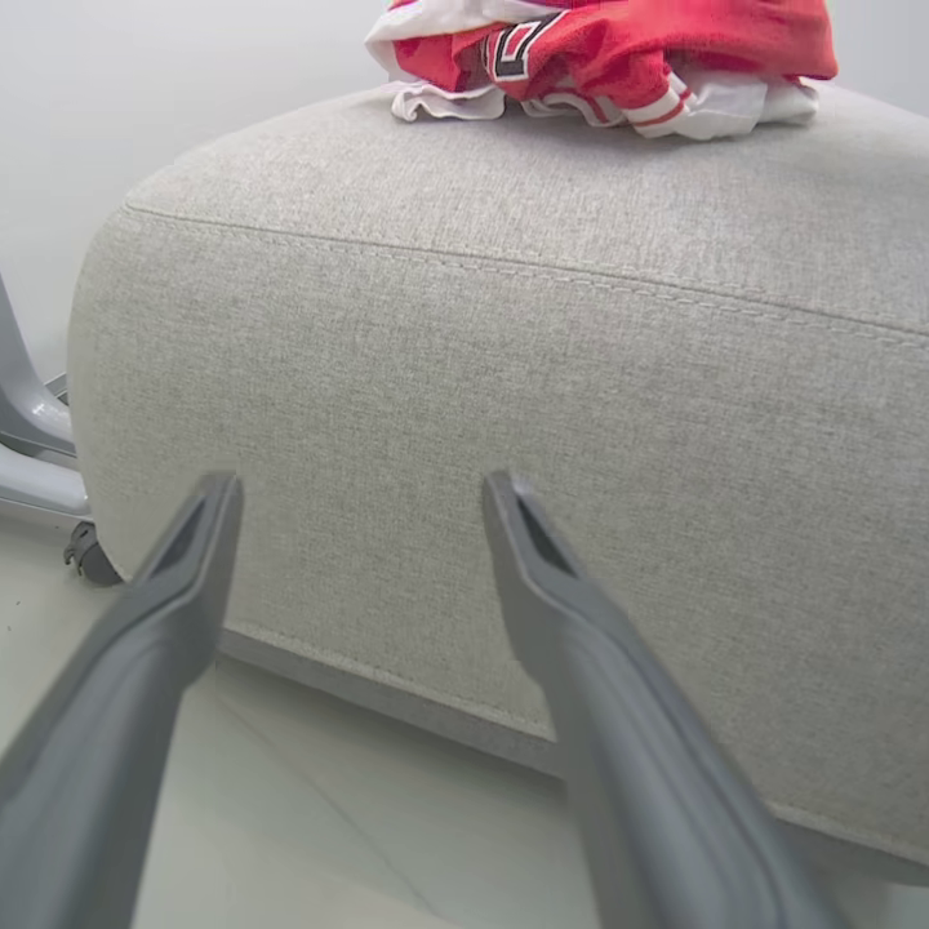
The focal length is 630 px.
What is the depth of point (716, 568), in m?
0.224
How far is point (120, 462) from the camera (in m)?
0.319
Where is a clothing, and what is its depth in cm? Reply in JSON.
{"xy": [626, 45], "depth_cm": 24.9}
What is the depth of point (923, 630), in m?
0.206
